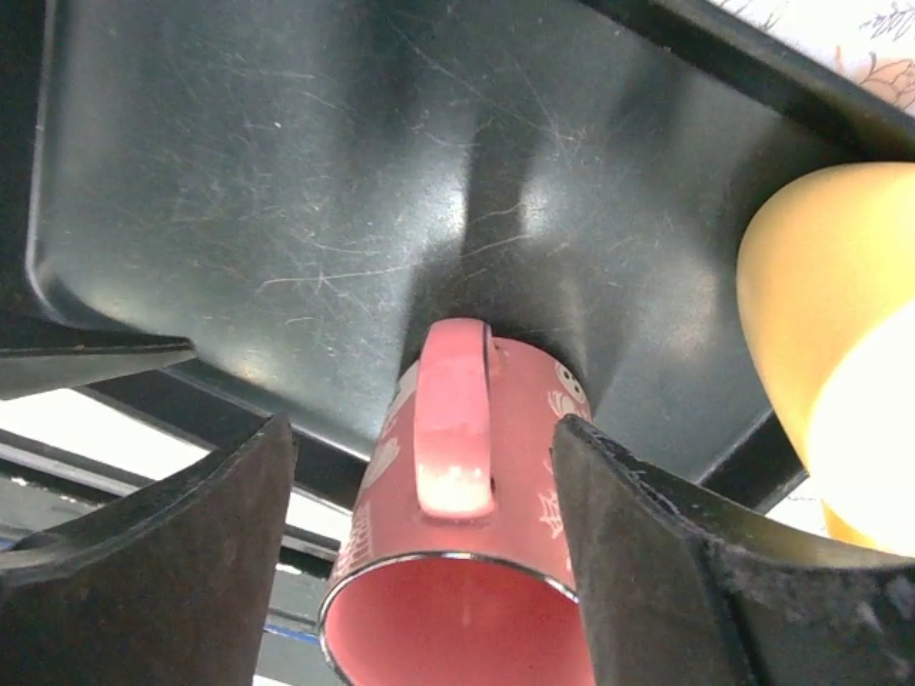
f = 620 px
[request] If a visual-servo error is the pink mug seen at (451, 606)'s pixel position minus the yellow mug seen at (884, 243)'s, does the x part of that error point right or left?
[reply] Left.
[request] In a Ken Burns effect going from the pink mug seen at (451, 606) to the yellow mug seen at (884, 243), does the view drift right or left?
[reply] Right.
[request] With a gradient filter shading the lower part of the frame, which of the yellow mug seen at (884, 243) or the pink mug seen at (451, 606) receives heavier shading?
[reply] The pink mug.
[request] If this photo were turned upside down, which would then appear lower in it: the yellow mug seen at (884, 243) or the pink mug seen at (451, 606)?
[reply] The yellow mug.
